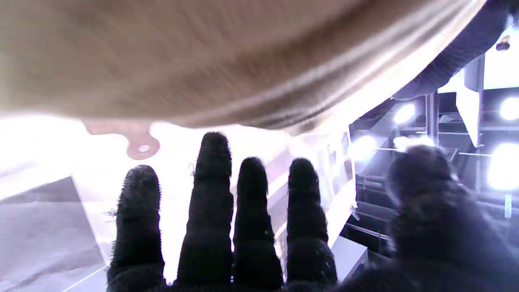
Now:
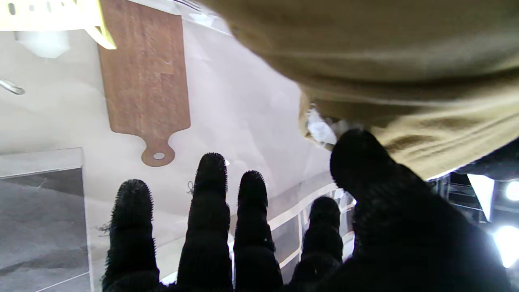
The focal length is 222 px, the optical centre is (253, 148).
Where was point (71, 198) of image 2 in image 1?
[69, 206]
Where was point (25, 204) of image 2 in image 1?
[28, 220]
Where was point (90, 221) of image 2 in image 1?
[94, 222]
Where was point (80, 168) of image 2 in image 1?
[70, 177]
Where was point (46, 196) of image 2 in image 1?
[45, 209]
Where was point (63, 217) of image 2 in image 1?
[68, 224]
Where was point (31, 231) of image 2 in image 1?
[41, 242]
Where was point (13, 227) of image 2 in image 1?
[24, 242]
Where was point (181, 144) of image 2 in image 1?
[164, 133]
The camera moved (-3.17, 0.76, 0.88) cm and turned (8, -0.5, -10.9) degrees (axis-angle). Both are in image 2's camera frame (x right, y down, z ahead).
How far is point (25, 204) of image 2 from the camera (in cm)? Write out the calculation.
Same point in image 1: (28, 220)
Lens distortion: too large to triangulate
Estimated depth ≈ 30.6 cm
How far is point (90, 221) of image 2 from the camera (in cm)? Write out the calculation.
Same point in image 1: (94, 222)
Lens distortion: small
With the camera's turn undone = (94, 222) rotated by (-8, 0.5, 10.9) degrees = (75, 224)
Shift in x = 75 - 90 = -15 px
Pixels from centre = 75 - 253 = -178 px
Depth = (focal length * move right - pixels from centre * move ahead) / shift = (222 * (-3.17) - (-178) * 0.88) / (-15) = (-703.74 - (-156.64)) / (-15) = -547.1 / (-15) = 36.5 cm
